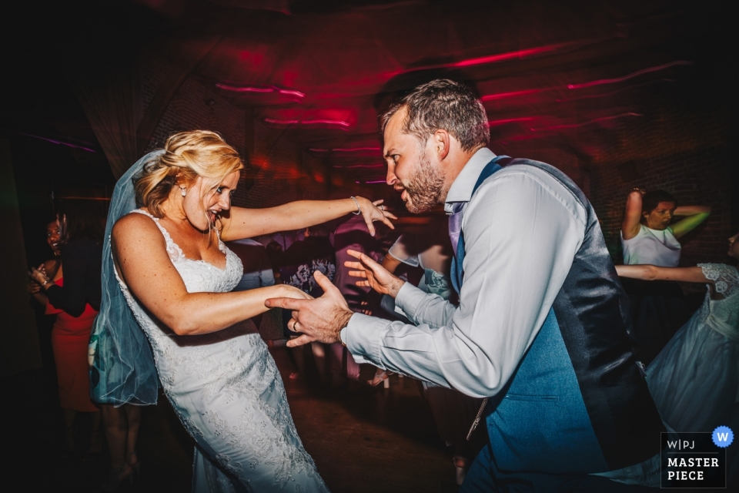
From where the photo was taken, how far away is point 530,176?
91 centimetres

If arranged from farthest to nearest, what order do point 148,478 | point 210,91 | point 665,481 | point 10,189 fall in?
1. point 210,91
2. point 10,189
3. point 148,478
4. point 665,481

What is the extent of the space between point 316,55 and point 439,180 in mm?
6354

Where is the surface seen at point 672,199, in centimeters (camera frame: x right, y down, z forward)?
(348, -54, 370)

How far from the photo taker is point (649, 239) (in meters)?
3.56

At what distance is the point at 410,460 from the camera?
105 inches

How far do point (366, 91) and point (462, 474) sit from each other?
285 inches

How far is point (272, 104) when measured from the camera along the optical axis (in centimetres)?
739

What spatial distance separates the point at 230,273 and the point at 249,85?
6.06 meters

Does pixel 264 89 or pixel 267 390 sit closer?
pixel 267 390

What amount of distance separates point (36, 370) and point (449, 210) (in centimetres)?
604

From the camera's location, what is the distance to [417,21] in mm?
5586

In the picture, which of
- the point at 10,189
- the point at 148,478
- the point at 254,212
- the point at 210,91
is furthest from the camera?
the point at 210,91

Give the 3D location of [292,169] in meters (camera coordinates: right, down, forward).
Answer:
(-2.34, -2.37, 9.85)

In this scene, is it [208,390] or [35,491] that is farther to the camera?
[35,491]

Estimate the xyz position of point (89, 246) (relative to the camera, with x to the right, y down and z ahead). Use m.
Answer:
(-2.17, 0.00, 2.50)

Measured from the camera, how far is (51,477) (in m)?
2.45

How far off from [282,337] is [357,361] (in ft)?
16.3

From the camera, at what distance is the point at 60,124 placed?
4.16 m

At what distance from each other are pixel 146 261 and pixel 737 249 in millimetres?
3806

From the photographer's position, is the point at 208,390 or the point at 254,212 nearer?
the point at 208,390

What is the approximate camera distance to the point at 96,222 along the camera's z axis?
2623mm

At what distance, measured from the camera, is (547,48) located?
565 cm
